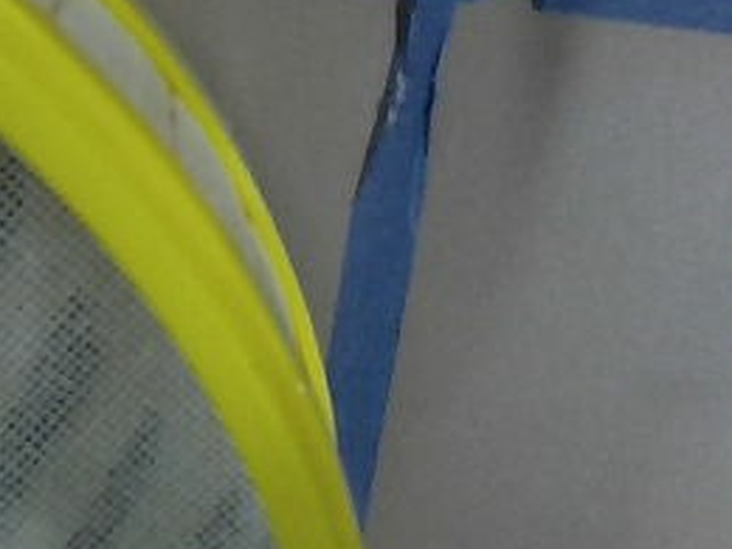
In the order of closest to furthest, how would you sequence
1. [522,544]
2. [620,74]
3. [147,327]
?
[147,327], [620,74], [522,544]

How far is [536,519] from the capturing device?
0.206m

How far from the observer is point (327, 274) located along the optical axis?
0.605ft

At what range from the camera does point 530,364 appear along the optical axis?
196 mm

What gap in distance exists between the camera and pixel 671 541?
0.212 m

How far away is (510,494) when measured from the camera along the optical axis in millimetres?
204

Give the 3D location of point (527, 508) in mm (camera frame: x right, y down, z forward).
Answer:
(24, 35, 205)

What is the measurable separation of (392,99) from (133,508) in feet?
0.208

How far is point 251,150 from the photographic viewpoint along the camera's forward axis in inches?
6.91

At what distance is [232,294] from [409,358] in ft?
0.247

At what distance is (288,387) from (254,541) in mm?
45

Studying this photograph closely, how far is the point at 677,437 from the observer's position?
0.205 metres

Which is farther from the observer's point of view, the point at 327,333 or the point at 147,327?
the point at 327,333

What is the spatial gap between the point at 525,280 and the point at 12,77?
100 millimetres

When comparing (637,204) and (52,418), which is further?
(637,204)

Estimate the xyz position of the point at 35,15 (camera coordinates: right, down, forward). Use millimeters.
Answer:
(-28, -22, 108)

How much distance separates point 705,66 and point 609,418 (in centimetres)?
5.4

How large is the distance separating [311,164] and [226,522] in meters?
0.049

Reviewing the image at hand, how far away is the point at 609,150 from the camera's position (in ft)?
0.607

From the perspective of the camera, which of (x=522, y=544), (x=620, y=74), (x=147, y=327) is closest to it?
(x=147, y=327)

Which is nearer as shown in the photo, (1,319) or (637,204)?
(1,319)

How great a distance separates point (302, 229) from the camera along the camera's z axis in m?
0.181

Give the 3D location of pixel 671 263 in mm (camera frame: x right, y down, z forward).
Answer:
(44, -2, 193)
